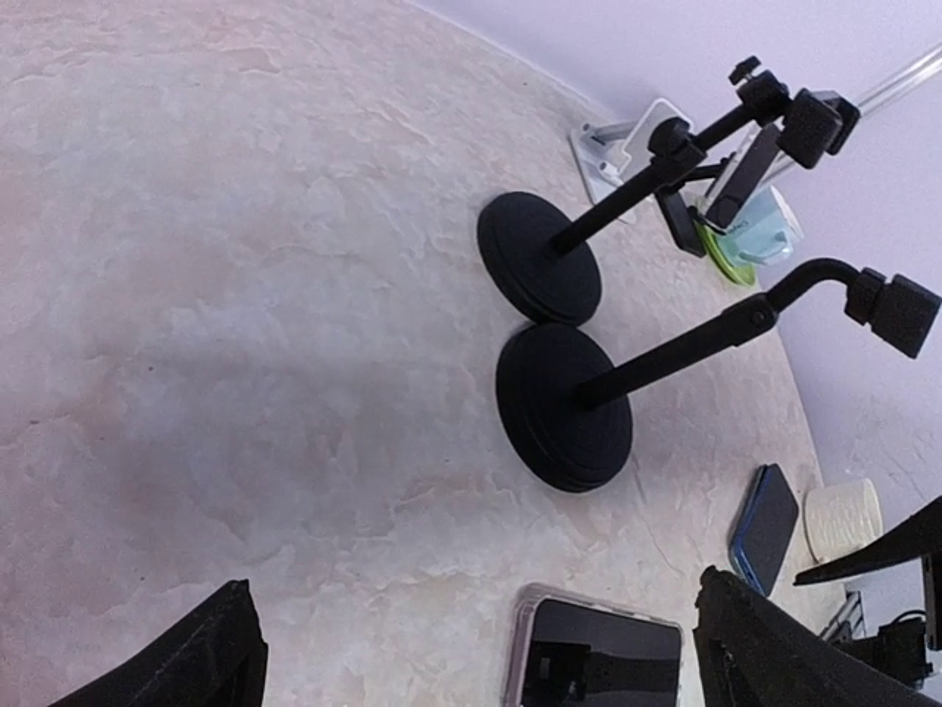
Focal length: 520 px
Robot, how far are your fingertips from the phone seen at (767, 523)? Say it as you would aloud.
seventeen inches
